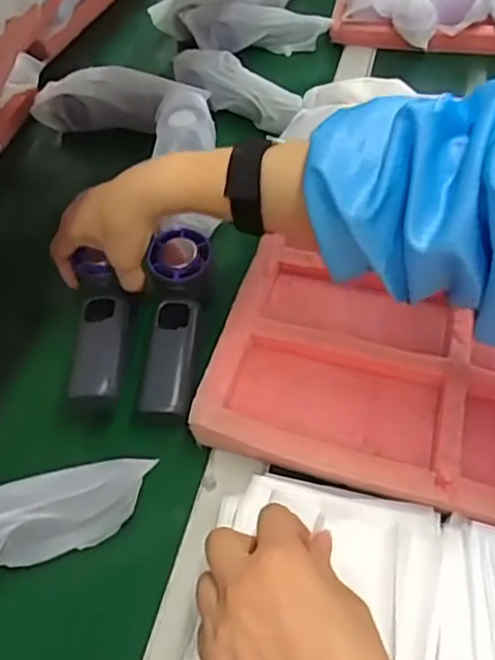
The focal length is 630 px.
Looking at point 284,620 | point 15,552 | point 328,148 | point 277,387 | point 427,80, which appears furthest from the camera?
point 427,80

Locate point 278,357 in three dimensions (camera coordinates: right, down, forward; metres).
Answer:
(0.022, 0.017, 0.484)

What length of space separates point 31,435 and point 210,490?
39.9 centimetres

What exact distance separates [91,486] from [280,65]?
2.083 ft

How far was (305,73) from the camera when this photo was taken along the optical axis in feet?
2.719

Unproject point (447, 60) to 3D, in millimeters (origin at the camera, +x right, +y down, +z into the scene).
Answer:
(259, -351, 790)

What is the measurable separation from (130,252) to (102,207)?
0.040m

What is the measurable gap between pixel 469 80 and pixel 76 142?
0.508 metres

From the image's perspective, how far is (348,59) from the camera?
0.819m

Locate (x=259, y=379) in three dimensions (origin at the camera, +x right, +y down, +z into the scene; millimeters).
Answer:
(8, 33, 474)

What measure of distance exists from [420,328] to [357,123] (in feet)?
0.596

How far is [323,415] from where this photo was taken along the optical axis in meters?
0.459

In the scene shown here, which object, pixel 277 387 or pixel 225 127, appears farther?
pixel 225 127

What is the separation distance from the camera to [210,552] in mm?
368

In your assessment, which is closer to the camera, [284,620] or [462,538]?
[284,620]

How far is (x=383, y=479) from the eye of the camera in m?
0.419

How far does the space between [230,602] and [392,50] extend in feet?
2.345

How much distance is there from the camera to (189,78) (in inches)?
27.72

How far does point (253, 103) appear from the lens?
2.239 feet

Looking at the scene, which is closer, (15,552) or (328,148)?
(328,148)

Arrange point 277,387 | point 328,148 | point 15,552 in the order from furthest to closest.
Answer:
1. point 277,387
2. point 15,552
3. point 328,148

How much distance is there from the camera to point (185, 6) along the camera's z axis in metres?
0.814

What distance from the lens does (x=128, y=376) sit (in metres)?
0.470
